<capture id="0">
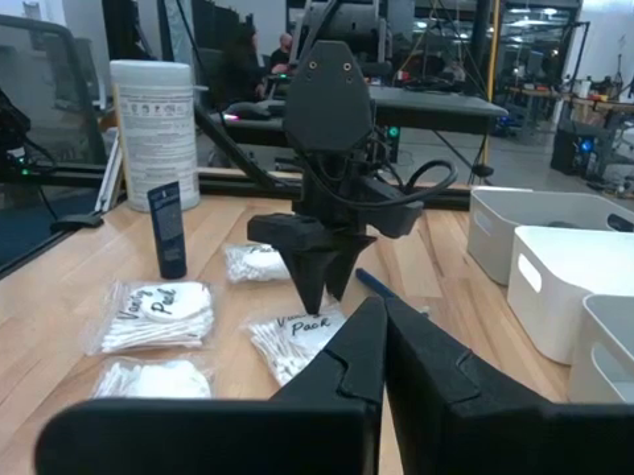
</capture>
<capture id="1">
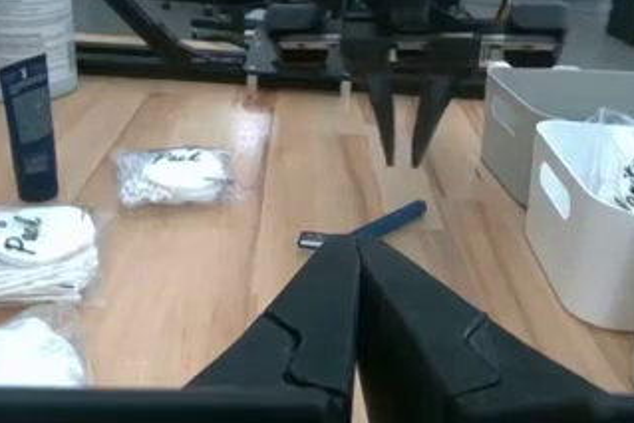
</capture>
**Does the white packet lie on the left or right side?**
left

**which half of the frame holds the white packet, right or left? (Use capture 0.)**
left

